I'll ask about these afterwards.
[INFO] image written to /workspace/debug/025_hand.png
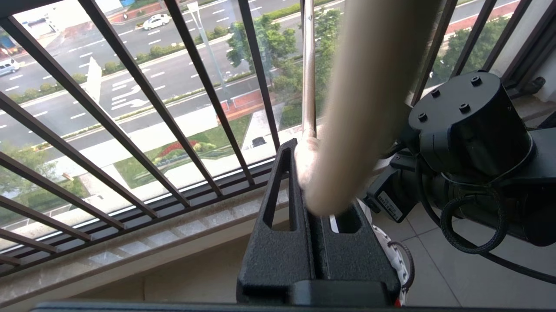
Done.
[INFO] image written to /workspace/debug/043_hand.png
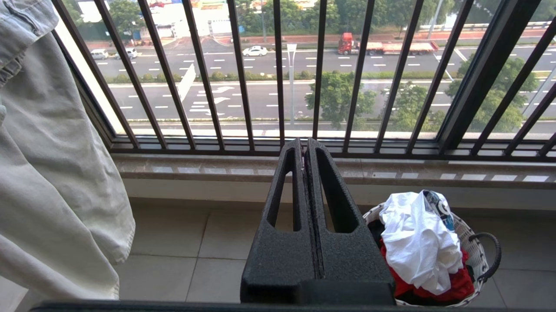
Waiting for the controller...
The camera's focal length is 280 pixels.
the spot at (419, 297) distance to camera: 0.81 meters.
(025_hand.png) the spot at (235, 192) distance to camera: 1.15 meters.
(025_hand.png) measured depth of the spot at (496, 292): 1.19 meters.
